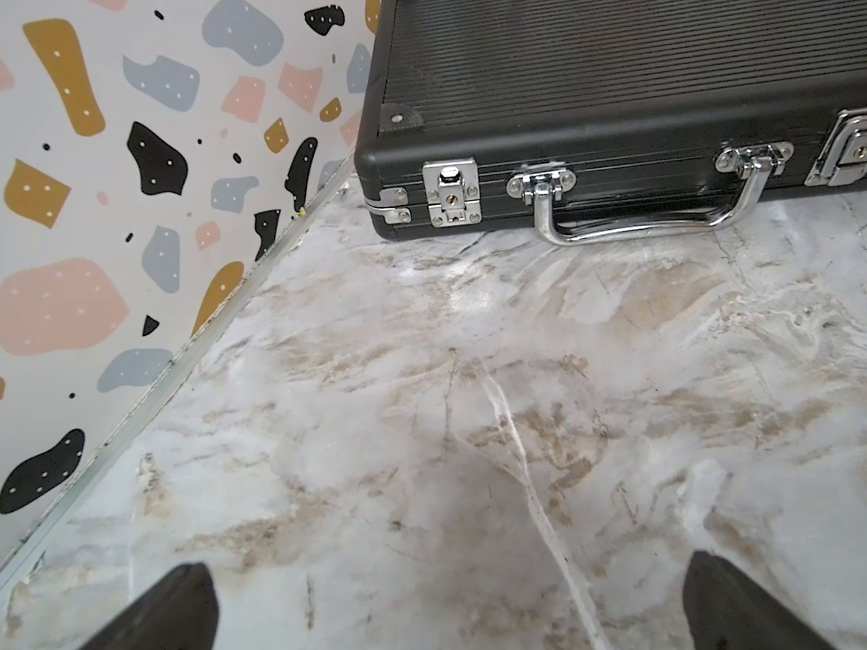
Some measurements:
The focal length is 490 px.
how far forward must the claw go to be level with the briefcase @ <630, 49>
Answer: That'd be 23.4 cm.
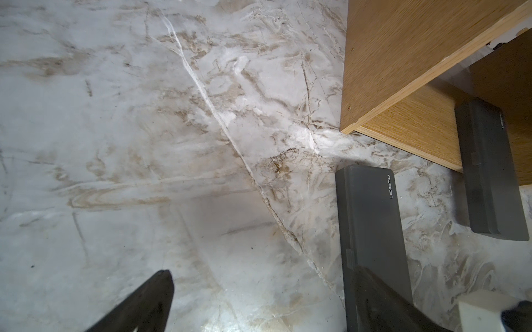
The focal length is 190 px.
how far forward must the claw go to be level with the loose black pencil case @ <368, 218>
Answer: That'd be 10.0 cm.
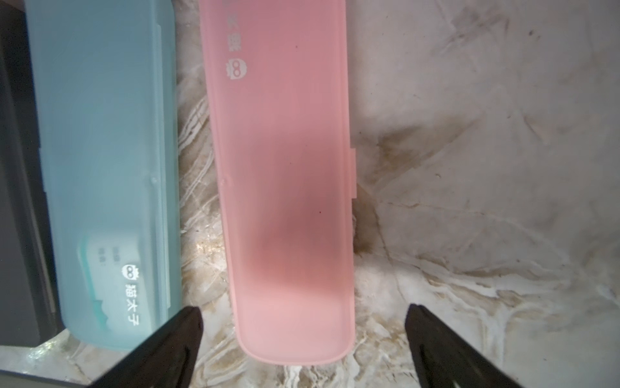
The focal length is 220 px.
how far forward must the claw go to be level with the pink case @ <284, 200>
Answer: That'd be 4.1 cm.
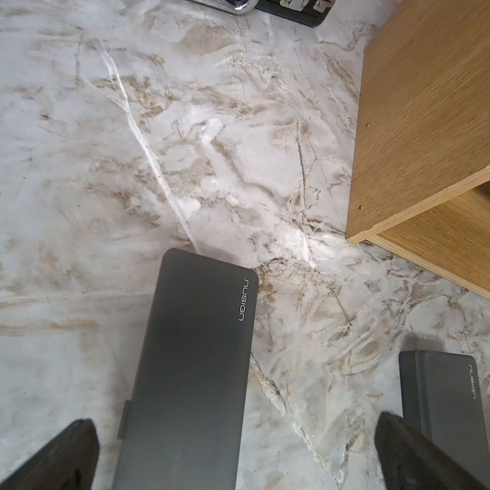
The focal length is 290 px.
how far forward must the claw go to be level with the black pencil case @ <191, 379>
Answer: That'd be 6.3 cm.
